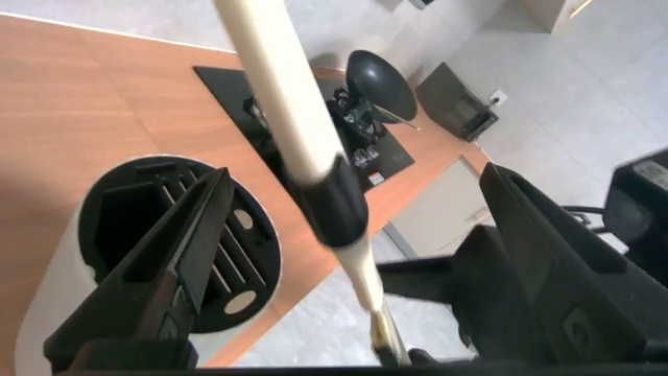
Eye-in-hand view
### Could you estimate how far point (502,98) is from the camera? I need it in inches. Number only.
66.7

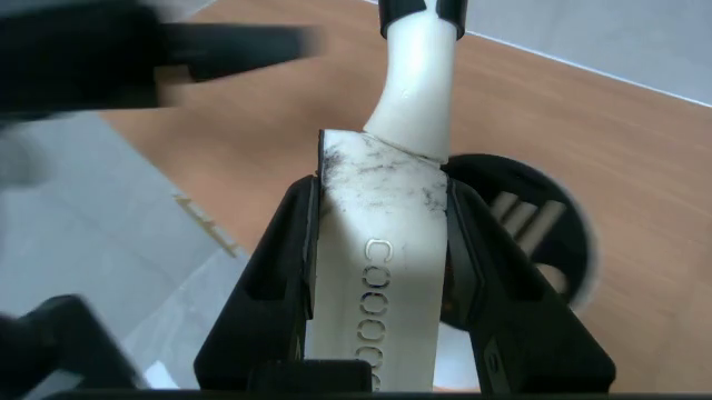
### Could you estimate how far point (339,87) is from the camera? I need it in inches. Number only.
27.3

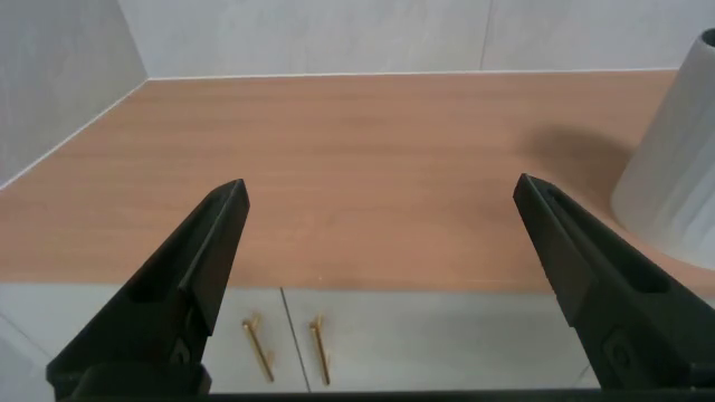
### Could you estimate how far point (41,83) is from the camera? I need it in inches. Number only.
23.3

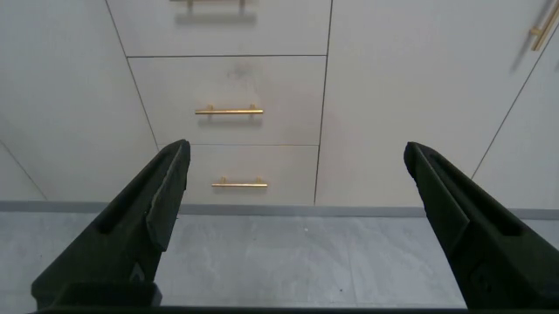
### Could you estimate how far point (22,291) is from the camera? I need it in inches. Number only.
31.1

